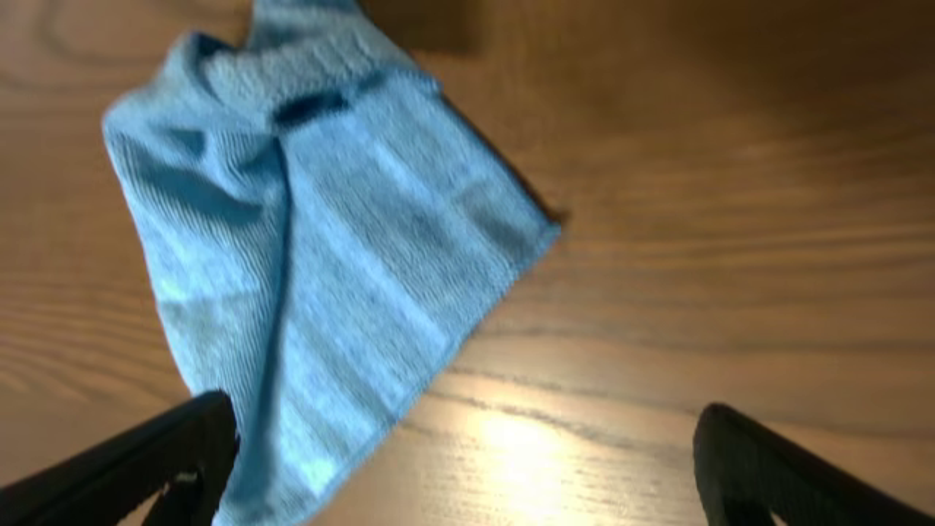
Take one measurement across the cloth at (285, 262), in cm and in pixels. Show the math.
True size ≈ 18.6 cm
Opposite edges: (124, 97), (417, 396)
Size in the image = √((417 − 124)² + (396 − 97)²) = 419 px
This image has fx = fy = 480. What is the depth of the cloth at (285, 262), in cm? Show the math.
Depth = focal length × true size / size in the image = 480 × 18.6 / 419 = 21.3 cm
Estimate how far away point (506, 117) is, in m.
0.193
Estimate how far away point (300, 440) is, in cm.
25.5
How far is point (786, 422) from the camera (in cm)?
16.6
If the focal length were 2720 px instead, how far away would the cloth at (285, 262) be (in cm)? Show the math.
Depth = focal length × true size / size in the image = 2720 × 18.6 / 419 = 120.7 cm
